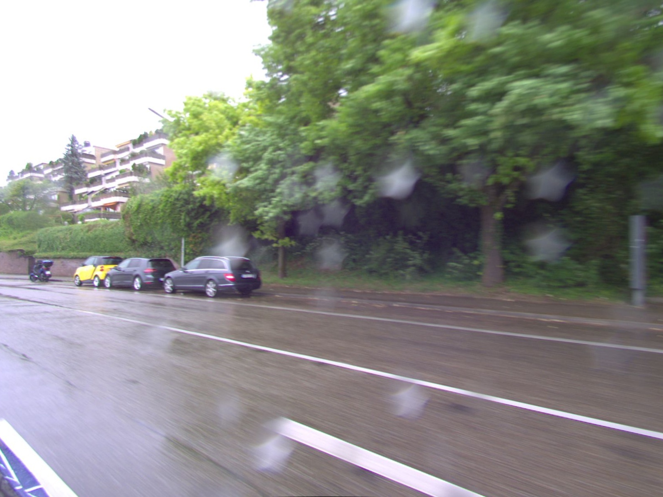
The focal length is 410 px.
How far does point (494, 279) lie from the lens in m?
14.0

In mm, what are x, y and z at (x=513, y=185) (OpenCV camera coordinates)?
(6923, -2321, 15777)

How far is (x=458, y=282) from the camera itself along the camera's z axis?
1520 centimetres

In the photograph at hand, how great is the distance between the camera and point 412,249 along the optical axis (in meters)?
16.5

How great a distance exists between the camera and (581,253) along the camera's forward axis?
1339 centimetres

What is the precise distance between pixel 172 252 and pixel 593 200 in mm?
20255

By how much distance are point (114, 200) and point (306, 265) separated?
38.5 m

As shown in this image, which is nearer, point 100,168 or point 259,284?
point 259,284

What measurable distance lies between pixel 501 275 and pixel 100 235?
24.7 m

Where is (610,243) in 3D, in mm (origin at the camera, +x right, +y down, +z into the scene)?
(9250, -156, 13770)

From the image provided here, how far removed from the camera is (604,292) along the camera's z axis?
11.9 metres

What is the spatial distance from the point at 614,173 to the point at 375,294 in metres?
8.92

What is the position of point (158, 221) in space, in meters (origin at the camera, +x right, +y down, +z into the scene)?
(-9.69, -1.46, 23.05)

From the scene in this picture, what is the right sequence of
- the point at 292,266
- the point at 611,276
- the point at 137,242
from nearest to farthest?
1. the point at 611,276
2. the point at 292,266
3. the point at 137,242

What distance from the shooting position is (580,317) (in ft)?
31.3

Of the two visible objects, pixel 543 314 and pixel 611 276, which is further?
pixel 611 276

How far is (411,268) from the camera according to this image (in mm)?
17264

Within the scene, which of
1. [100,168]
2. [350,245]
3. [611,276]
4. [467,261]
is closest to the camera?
[611,276]

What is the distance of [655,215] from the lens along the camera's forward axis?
14.0 m

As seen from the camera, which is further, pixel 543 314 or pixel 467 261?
pixel 467 261

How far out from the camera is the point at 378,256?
1739 centimetres

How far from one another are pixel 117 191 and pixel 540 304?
51.4m

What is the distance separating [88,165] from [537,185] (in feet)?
255
